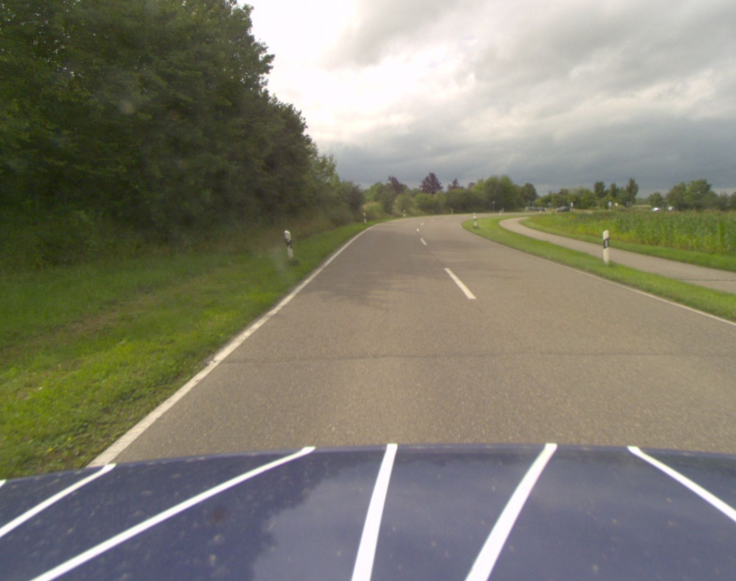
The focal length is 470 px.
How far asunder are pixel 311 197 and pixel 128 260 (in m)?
19.8

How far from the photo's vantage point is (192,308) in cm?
853

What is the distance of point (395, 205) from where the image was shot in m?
71.2

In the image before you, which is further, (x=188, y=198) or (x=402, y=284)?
(x=188, y=198)

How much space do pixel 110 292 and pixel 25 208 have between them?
569cm

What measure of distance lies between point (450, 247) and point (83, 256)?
13.2 m

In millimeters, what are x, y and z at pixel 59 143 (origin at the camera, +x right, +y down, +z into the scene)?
(-8202, -3948, 12492)

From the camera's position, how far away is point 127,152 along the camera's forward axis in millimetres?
14387

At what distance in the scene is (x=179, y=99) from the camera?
43.1 ft

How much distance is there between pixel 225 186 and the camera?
17533 millimetres

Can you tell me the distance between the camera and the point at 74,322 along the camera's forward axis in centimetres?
730

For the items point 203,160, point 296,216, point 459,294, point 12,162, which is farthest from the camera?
point 296,216

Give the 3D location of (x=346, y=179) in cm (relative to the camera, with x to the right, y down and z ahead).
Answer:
(-210, -1114, 4602)

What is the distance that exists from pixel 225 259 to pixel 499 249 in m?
10.9

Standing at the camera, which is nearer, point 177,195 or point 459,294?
point 459,294

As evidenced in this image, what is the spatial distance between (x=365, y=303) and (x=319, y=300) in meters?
0.97

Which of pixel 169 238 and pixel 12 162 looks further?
pixel 169 238

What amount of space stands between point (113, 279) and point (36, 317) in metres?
3.74

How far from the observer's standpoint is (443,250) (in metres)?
18.7

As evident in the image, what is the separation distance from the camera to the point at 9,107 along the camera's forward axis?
36.3 ft

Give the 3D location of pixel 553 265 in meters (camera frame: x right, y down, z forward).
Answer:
(5.55, -0.76, 13.84)

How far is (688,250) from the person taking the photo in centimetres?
1881

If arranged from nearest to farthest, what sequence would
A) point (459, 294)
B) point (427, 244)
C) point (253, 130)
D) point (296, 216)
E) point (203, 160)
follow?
1. point (459, 294)
2. point (203, 160)
3. point (253, 130)
4. point (427, 244)
5. point (296, 216)
